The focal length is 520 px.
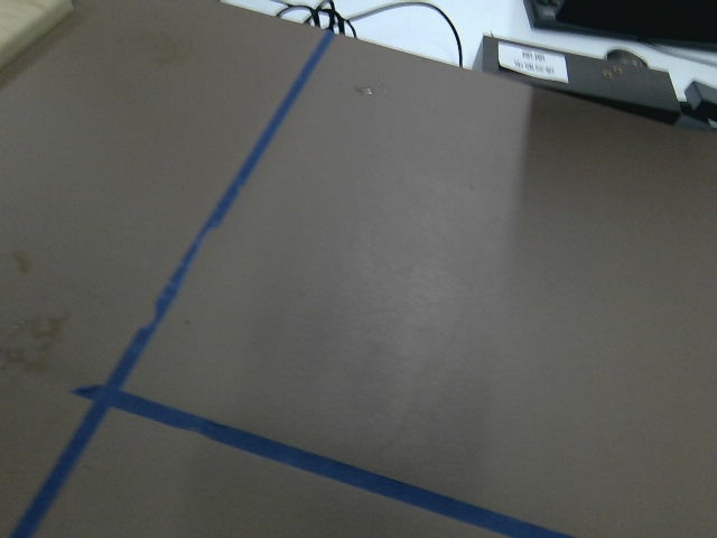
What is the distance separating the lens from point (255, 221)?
14.87 inches

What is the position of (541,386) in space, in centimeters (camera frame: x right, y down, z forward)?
(11.7, 7.6, 33.3)

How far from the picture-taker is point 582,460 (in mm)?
310

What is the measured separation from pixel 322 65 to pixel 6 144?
269mm

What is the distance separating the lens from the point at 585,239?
40.7 cm

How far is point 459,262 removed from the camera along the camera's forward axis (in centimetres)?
37.9

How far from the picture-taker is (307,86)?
467 millimetres

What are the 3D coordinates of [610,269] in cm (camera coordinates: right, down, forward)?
(19.0, 0.2, 39.3)

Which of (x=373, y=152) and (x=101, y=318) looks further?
(x=373, y=152)

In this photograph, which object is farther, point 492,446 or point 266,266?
point 266,266

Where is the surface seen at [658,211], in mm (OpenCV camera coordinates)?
(250, -47, 434)

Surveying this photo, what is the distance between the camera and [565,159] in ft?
1.49

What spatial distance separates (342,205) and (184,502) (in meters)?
0.23

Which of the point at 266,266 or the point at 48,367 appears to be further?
the point at 266,266

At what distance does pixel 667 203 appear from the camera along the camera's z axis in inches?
17.33

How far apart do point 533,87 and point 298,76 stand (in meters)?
0.23

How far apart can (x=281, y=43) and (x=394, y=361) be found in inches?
13.27

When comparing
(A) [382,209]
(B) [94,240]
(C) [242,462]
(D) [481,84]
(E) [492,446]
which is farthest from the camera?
(D) [481,84]

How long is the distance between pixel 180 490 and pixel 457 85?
0.41 meters

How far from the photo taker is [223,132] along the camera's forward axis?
0.42 metres

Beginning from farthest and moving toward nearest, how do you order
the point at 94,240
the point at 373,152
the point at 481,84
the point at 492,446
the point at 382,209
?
the point at 481,84
the point at 373,152
the point at 382,209
the point at 94,240
the point at 492,446

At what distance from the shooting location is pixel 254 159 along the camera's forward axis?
41.1 cm

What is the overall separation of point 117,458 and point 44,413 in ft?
0.17
